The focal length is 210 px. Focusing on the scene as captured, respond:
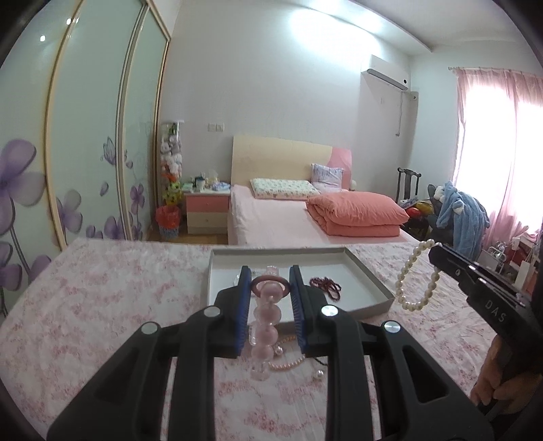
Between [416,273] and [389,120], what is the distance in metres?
2.87

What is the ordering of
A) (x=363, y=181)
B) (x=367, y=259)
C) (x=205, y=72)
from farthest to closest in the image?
1. (x=363, y=181)
2. (x=205, y=72)
3. (x=367, y=259)

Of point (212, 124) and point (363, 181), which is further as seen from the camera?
point (363, 181)

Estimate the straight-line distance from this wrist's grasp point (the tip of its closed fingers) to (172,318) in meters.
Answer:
0.24

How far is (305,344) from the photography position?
0.209 feet

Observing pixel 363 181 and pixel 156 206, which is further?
pixel 363 181

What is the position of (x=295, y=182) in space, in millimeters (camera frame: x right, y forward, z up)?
(274, 2255, 428)

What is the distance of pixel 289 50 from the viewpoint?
6.054ft

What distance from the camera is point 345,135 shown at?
238.4cm

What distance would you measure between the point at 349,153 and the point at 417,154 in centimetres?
119.5

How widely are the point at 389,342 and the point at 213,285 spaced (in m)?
0.35

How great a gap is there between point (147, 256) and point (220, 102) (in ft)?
6.81

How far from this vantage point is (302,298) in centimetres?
8.6

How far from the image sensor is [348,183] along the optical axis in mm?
2489

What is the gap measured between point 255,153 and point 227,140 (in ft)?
1.15

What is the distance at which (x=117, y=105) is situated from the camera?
1005 mm

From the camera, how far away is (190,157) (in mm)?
2112

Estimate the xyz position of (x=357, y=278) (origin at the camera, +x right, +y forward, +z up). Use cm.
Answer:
(19.4, 42.8, -12.8)

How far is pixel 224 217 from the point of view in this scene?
6.791ft

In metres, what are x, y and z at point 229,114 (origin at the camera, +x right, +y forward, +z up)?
(-0.452, 2.033, 1.160)

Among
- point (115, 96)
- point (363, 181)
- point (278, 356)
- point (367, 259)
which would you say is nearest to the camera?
point (278, 356)

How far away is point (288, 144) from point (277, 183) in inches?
19.15

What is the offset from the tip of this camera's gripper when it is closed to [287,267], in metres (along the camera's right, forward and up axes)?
(0.038, 0.317, -0.065)

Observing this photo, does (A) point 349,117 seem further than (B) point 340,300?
Yes

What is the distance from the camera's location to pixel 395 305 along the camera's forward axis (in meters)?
0.34

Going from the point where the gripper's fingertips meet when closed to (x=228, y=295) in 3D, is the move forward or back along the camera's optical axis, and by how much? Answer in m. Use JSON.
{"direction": "back", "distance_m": 0.042}

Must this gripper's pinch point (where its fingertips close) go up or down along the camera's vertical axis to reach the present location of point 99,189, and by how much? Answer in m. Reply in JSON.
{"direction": "up", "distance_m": 0.238}
